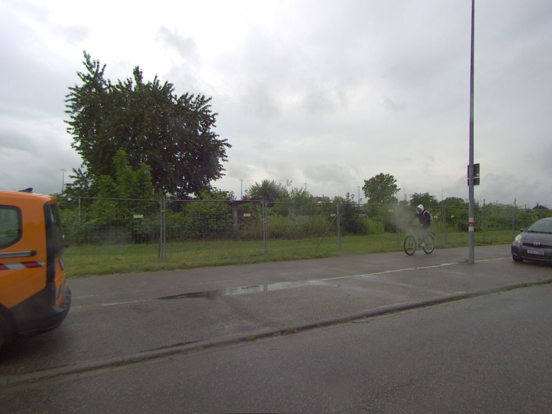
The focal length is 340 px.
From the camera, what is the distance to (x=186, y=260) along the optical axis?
9.48 m

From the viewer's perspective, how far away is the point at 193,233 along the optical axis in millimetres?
18028

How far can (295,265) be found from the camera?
9478 mm

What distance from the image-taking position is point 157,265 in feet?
29.1

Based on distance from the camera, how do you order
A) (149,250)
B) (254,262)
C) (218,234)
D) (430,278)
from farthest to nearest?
(218,234) > (149,250) > (254,262) > (430,278)

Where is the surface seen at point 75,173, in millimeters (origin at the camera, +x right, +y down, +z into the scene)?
(-13147, -2127, 21589)

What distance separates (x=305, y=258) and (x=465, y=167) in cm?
595

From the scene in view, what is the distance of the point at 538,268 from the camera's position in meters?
9.79

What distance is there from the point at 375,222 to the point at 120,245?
63.5 ft

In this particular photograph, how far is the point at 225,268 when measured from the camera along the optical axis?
8.75 metres

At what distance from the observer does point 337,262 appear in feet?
33.6

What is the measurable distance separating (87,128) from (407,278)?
22.2m

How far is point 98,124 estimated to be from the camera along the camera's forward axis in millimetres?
25320

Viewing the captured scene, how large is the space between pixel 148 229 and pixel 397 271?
1224 cm

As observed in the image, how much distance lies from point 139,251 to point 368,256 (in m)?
8.21

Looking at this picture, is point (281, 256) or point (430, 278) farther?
point (281, 256)

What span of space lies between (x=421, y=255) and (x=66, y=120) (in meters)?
24.8

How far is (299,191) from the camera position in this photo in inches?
1143

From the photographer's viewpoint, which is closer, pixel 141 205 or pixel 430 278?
pixel 430 278

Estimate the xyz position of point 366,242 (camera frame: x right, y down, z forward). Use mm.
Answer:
(4147, 1564, 15952)

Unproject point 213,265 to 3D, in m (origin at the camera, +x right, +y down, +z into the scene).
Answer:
(-1.80, 1.61, 9.64)

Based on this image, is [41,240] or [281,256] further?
[281,256]

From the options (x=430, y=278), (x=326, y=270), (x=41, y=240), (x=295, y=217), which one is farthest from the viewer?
(x=295, y=217)
